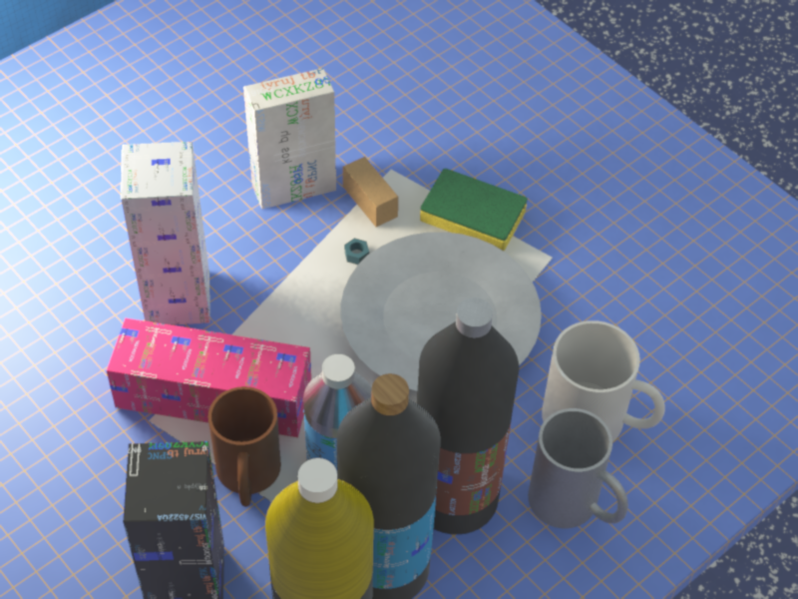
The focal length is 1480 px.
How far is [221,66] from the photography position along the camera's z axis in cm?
183.8

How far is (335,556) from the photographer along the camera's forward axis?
117.1 cm

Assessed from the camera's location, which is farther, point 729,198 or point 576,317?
point 729,198

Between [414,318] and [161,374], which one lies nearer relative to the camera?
[161,374]

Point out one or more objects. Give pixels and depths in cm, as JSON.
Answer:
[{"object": "box", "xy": [174, 520], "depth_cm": 123.9}, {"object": "mug", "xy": [242, 424], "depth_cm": 149.0}]

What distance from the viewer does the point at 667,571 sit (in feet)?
4.72

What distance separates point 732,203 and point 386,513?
2.223ft

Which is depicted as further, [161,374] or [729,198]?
[729,198]

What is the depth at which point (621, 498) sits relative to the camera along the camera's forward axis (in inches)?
54.73

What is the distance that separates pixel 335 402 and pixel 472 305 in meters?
0.20

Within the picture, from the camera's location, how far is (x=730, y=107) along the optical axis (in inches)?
121.39

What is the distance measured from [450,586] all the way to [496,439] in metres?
0.18

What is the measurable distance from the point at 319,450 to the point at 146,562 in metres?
0.21

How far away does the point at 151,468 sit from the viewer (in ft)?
4.16

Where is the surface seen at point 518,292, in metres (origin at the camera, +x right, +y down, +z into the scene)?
(0.130, -0.008, 1.620)

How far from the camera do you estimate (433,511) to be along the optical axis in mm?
1322

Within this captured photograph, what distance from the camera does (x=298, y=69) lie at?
183.8cm

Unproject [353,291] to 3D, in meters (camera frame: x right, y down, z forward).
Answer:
(-0.049, -0.009, 1.613)
